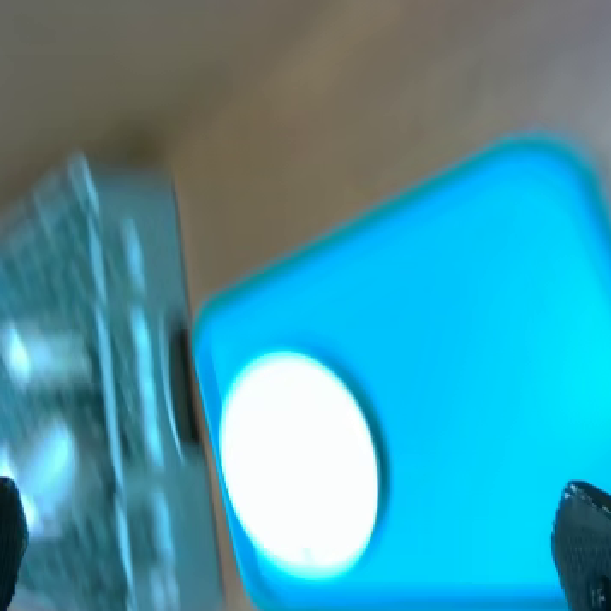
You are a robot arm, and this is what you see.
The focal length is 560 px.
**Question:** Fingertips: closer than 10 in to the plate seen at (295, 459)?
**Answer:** no

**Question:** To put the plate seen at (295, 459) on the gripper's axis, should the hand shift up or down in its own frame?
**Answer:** down

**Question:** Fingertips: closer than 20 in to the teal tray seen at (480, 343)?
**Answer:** yes

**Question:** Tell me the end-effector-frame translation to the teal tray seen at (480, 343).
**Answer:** 5.4 in right, 4.7 in down, 11.0 in forward

